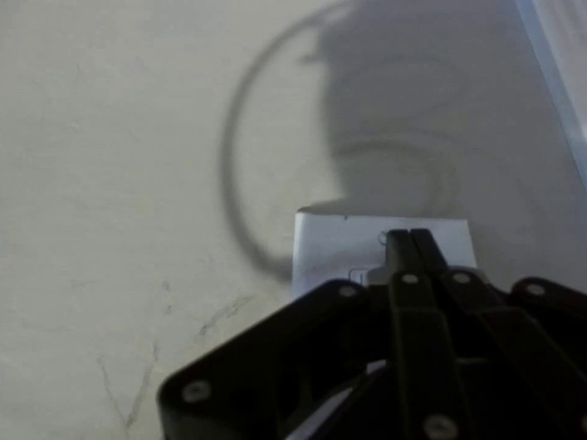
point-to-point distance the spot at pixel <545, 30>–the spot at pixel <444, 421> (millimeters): 286
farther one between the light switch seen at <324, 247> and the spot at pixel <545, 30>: spot at pixel <545, 30>
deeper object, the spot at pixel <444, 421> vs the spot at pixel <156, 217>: spot at pixel <156, 217>
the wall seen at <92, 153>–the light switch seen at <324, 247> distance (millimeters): 118
